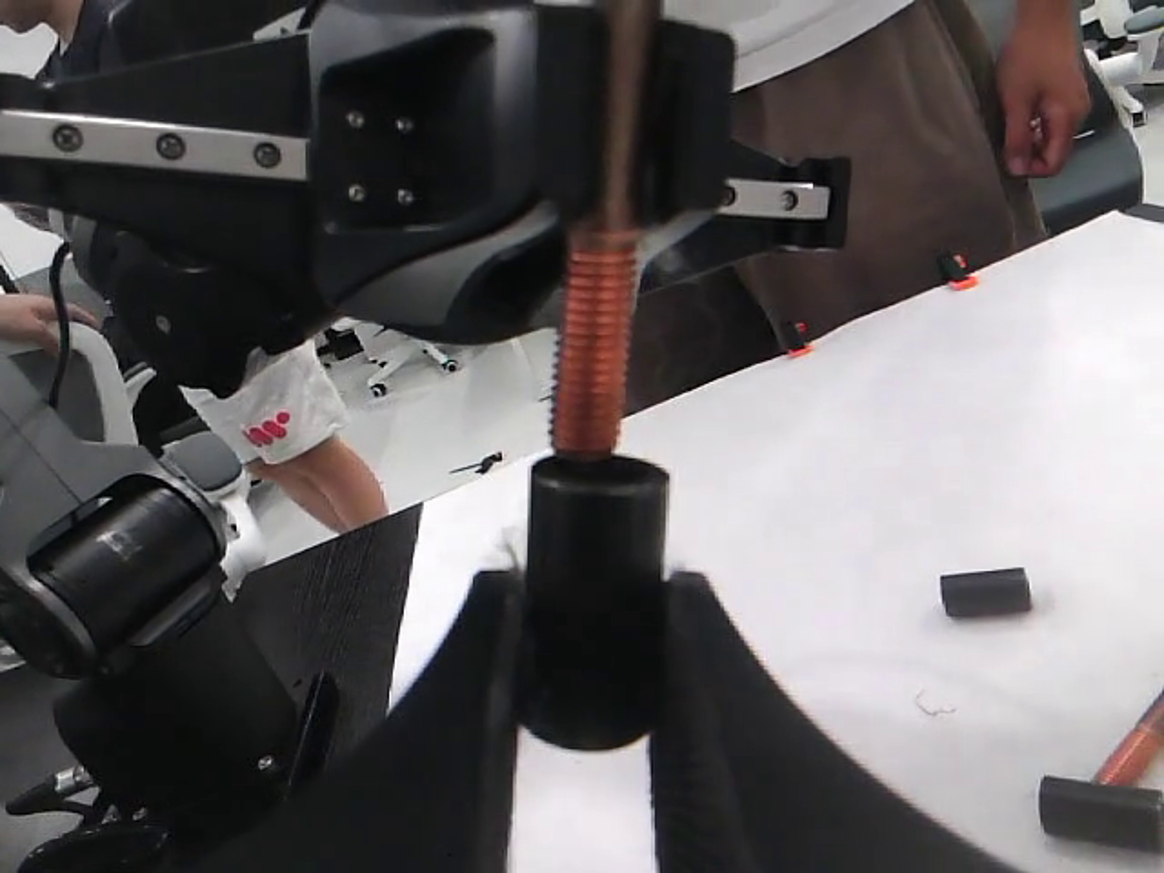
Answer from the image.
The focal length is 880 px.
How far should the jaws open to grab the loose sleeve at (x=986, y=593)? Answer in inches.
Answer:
0.7
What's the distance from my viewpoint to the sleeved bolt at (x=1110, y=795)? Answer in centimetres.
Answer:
27.0
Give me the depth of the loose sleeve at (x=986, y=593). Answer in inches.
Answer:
14.6
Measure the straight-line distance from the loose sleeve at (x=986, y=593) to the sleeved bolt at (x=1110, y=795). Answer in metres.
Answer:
0.108
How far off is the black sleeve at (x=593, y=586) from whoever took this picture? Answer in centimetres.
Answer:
10.3
